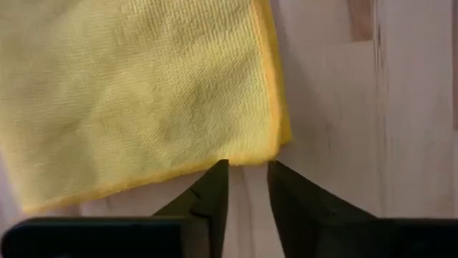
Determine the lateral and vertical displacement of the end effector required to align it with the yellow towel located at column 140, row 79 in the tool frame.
Left 56 mm, up 40 mm.
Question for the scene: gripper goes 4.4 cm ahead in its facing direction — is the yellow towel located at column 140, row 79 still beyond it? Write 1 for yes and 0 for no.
0
